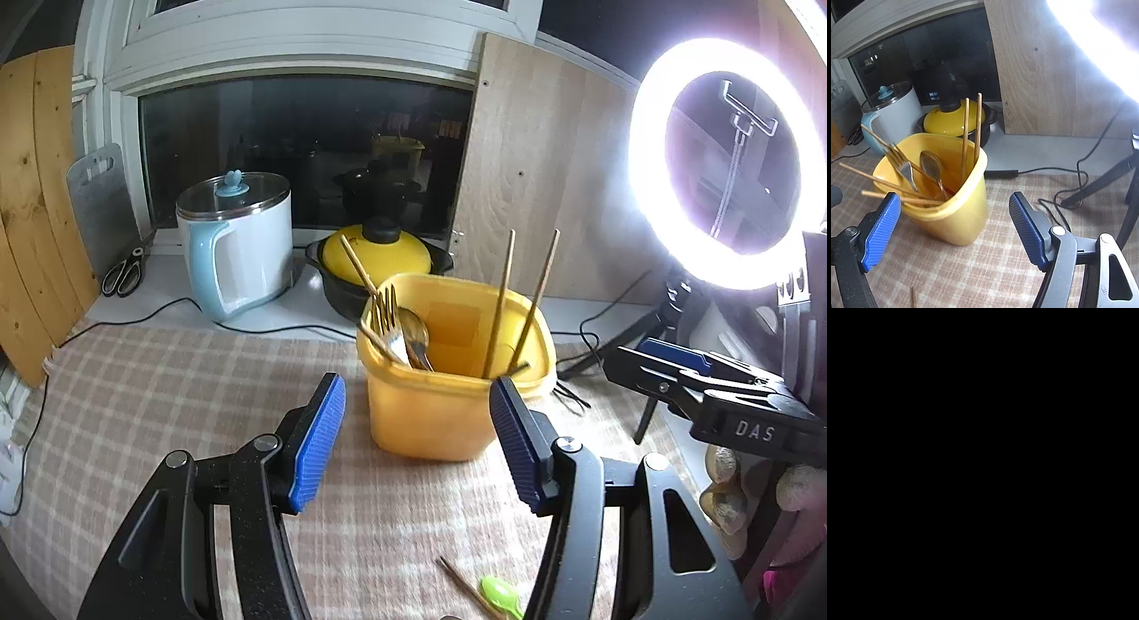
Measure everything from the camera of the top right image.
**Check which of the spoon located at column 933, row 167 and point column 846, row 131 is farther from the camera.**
Point column 846, row 131

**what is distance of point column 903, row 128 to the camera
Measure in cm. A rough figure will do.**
45 cm

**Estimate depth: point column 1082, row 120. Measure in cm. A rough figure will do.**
38 cm

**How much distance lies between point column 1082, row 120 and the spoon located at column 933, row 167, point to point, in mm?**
345 mm

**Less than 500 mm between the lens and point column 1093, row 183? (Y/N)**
Y

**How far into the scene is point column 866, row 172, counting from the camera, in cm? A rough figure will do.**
43 cm

